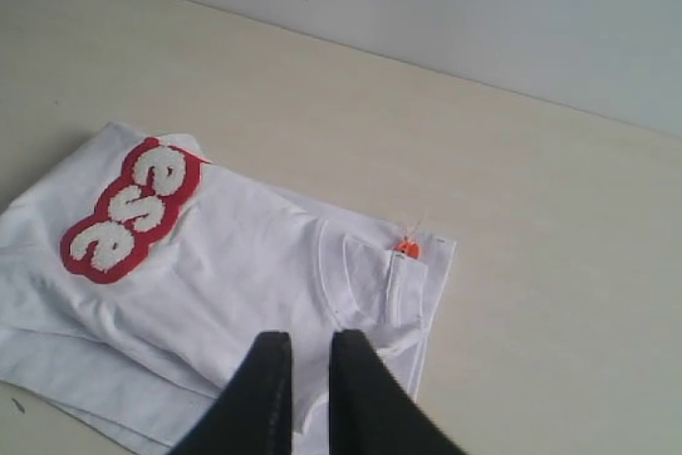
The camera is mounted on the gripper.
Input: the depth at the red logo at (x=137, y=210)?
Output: About 0.474 m.
